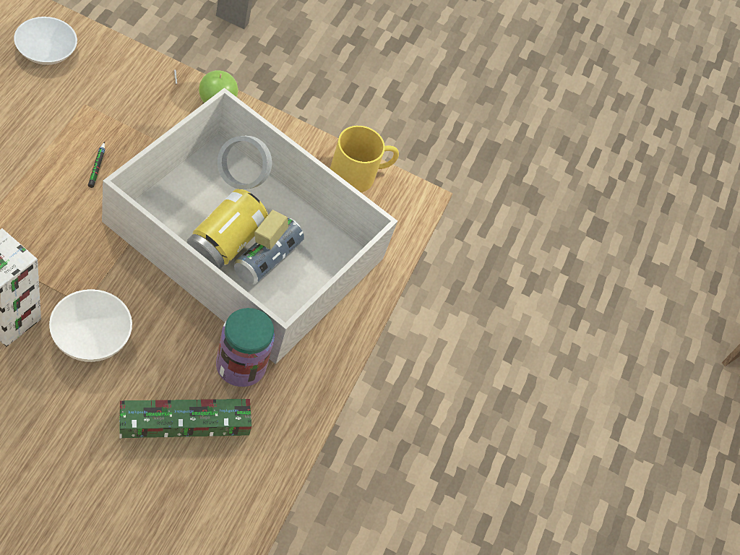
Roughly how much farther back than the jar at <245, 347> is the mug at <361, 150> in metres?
0.38
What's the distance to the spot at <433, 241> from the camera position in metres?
3.26
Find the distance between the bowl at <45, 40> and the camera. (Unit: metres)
2.22
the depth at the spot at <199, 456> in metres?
1.84
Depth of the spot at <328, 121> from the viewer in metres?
3.42
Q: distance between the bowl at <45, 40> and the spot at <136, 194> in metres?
0.40
